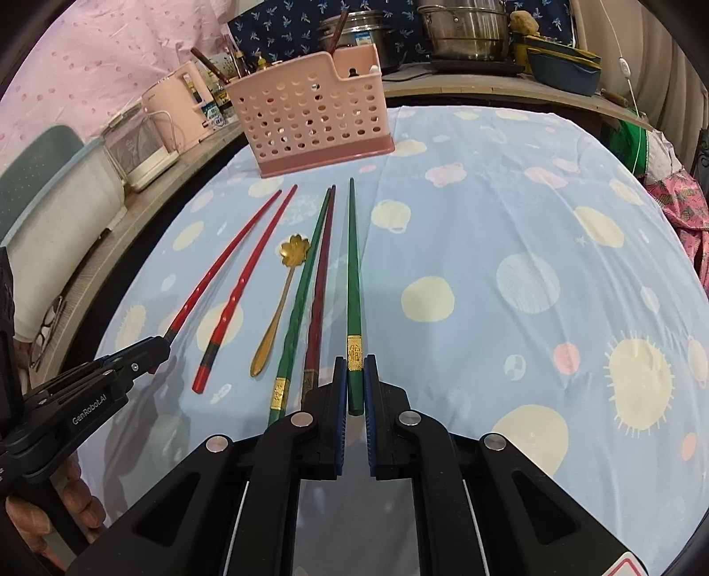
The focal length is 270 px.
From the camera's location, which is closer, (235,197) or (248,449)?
(248,449)

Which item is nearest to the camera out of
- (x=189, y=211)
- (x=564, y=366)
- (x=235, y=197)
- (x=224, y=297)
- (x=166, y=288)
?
(x=564, y=366)

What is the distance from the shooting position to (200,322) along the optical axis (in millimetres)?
204

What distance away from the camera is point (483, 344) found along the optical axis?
0.140 m

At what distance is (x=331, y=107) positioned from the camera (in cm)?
26.1

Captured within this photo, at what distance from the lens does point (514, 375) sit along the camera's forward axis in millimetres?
125

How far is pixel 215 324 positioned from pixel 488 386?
197mm

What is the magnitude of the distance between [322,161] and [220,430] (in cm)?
31.0

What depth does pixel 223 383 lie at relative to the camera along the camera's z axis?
16.5 cm

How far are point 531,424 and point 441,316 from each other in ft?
0.269

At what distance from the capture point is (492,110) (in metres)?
0.362

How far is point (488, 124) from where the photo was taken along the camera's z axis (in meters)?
0.321

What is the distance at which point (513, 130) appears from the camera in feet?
0.980

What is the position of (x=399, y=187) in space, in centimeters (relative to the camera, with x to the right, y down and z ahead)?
(4.1, -10.5, 24.5)

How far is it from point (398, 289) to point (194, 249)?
24.0 centimetres

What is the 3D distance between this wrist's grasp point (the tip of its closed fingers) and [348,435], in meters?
0.035

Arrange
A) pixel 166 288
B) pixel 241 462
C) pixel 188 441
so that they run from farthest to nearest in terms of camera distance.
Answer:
pixel 166 288 → pixel 188 441 → pixel 241 462

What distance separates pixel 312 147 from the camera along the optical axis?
302mm

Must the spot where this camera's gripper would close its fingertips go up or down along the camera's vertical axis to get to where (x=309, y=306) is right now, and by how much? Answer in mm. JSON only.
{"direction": "up", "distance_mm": 30}

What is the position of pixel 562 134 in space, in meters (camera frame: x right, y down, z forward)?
(0.326, -0.260, 0.284)

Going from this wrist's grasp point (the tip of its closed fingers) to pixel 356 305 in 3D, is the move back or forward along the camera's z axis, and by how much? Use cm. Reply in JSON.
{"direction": "forward", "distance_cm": 2.4}

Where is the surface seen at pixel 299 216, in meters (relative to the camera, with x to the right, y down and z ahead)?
(-0.055, -0.078, 0.255)

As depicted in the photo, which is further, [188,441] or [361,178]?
[361,178]

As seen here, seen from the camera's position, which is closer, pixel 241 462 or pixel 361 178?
pixel 241 462

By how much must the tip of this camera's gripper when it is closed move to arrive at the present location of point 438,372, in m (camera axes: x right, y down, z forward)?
(0.043, 0.004, 0.009)

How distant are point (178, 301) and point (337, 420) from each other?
0.227 m
